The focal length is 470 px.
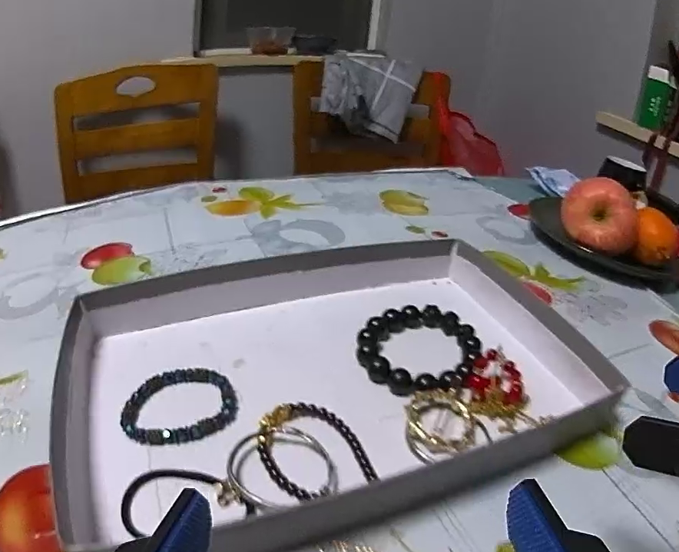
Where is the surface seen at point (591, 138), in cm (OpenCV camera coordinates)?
(62.2, -37.9, 104.9)

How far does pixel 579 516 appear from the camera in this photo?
0.630 feet

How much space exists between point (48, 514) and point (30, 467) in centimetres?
3.6

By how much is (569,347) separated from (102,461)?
0.283 m

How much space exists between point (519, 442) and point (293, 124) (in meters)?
1.120

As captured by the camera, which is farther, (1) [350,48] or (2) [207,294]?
(1) [350,48]

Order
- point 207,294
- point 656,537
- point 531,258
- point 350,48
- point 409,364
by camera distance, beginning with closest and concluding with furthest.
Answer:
1. point 656,537
2. point 409,364
3. point 207,294
4. point 531,258
5. point 350,48

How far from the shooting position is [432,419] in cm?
24.9

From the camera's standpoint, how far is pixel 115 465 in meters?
0.202

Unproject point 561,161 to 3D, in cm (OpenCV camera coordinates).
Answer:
(58.7, -33.1, 115.8)

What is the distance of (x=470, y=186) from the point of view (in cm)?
65.9

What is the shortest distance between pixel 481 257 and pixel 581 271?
170 mm

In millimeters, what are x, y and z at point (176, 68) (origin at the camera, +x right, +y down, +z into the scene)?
(-394, -524, 1036)

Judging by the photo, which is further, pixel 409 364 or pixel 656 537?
pixel 409 364

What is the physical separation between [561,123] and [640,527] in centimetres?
119.1

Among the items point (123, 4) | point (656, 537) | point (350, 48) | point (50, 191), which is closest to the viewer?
point (656, 537)

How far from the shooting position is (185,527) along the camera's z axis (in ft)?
0.296

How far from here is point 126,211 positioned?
50.2cm

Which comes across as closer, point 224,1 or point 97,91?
point 97,91

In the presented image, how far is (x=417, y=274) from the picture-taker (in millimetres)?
380

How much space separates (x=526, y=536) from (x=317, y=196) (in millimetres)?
499

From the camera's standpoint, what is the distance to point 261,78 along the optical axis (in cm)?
123.5

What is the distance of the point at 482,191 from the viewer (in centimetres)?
64.3
